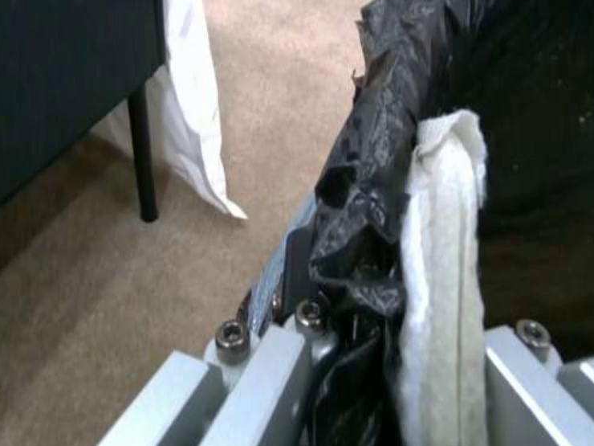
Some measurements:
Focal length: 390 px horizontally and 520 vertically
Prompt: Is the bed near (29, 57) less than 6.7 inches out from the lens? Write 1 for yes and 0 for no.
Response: 0

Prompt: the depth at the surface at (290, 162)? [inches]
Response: Approximately 30.0 inches

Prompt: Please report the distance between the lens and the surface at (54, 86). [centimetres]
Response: Approximately 37.5 centimetres

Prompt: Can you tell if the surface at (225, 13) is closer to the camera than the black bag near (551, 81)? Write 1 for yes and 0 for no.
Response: 0

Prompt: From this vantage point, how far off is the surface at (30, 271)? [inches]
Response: Approximately 21.4 inches

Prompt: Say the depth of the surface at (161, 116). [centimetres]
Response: Approximately 59.1 centimetres

